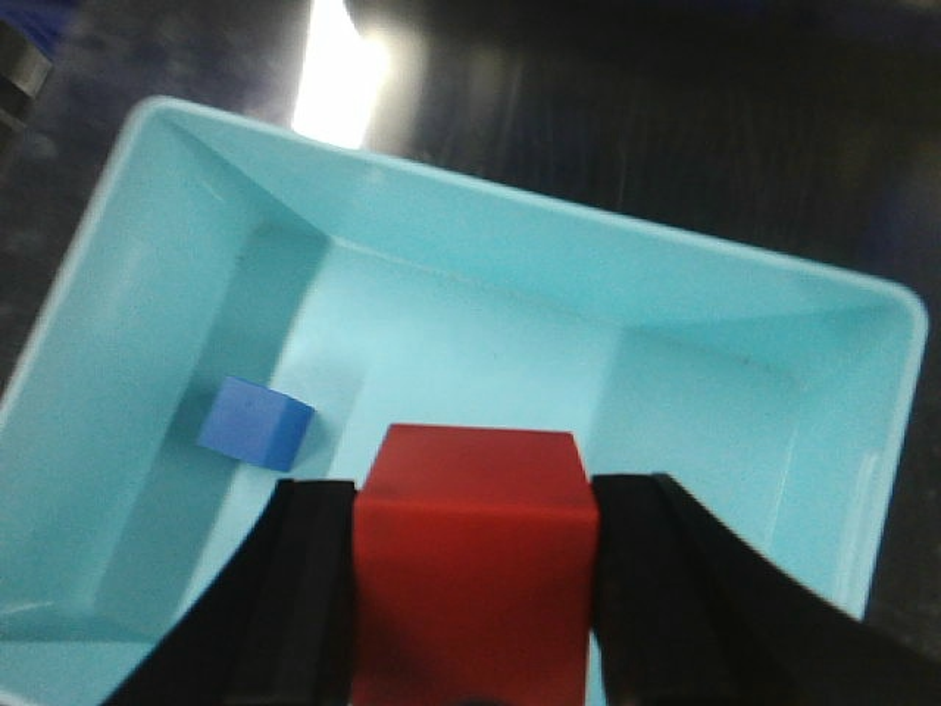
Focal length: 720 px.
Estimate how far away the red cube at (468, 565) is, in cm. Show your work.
Physical size ≈ 3.4 cm
Opposite edges: (355, 565), (593, 565)
Size in the image = 593 - 355 = 238 px
Distance from the camera = focal length * physical size / size in the image = 720 * 3.4 / 238 = 10.3 cm
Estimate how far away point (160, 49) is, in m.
0.436
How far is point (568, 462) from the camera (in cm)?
12.1
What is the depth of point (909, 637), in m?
0.313
